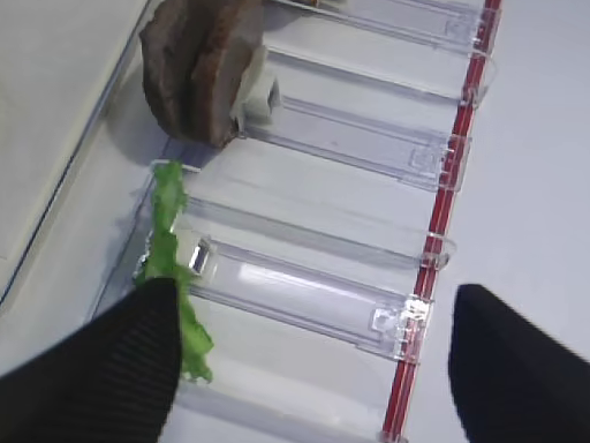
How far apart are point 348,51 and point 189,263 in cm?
18.7

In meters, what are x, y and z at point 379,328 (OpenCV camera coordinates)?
(0.050, 0.062, 0.330)

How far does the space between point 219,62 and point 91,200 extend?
137mm

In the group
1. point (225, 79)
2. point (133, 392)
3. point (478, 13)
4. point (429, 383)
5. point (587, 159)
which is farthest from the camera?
point (478, 13)

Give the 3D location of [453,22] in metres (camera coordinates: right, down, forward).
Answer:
(0.112, -0.141, 0.389)

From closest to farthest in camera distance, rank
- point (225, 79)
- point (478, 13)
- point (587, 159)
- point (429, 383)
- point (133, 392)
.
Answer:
point (133, 392), point (225, 79), point (429, 383), point (587, 159), point (478, 13)

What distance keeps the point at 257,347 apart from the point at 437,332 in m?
0.10

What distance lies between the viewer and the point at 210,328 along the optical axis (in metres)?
0.33

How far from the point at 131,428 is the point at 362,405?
23.8 cm

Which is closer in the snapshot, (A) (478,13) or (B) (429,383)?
(B) (429,383)

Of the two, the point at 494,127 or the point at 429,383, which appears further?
the point at 494,127

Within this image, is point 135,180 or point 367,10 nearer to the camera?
point 135,180

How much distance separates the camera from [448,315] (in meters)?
0.33

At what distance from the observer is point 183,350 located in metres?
0.27

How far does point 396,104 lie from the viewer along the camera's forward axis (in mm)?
372

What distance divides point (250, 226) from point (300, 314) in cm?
6.2

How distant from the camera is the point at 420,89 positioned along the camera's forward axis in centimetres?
37.5

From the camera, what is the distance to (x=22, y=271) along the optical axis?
0.34 metres

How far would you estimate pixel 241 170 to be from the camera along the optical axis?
36.2cm

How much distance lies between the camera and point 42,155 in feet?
1.20

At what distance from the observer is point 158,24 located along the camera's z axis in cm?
28.4

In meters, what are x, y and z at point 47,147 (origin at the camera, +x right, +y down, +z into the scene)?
(-0.157, -0.048, 0.368)

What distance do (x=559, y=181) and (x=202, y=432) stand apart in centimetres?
26.2
